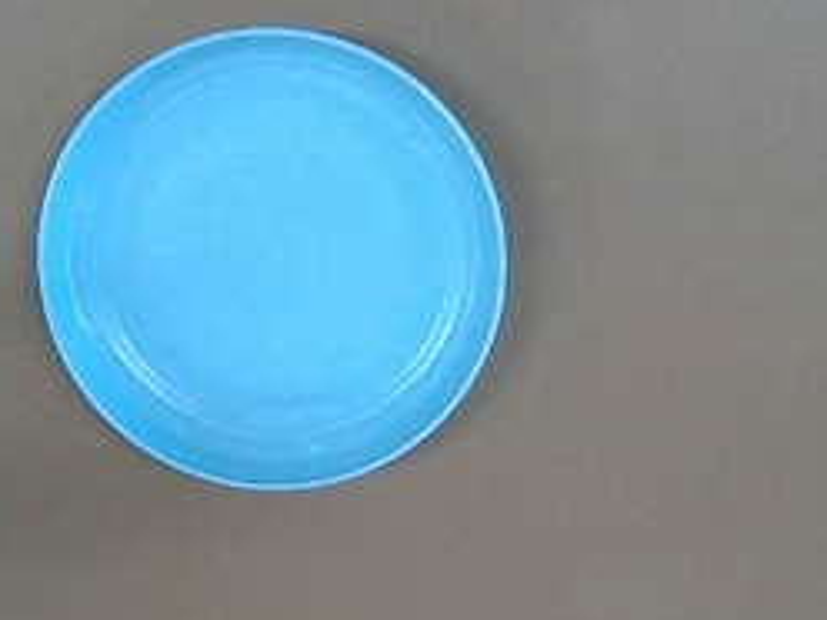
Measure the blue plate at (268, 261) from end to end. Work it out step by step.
Actual size ~ 19.8 cm
Endpoints: (38, 258), (508, 258)
Size in the image = 508 - 38 = 470 px
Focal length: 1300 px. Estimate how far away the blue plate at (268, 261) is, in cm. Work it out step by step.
Distance from the camera = focal length * actual size / size in the image = 1300 * 19.8 / 470 = 54.8 cm
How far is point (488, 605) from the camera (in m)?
0.594
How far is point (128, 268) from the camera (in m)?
0.561
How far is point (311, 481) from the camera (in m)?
0.560
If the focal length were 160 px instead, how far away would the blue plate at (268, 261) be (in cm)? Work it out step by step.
Distance from the camera = focal length * actual size / size in the image = 160 * 19.8 / 470 = 6.7 cm
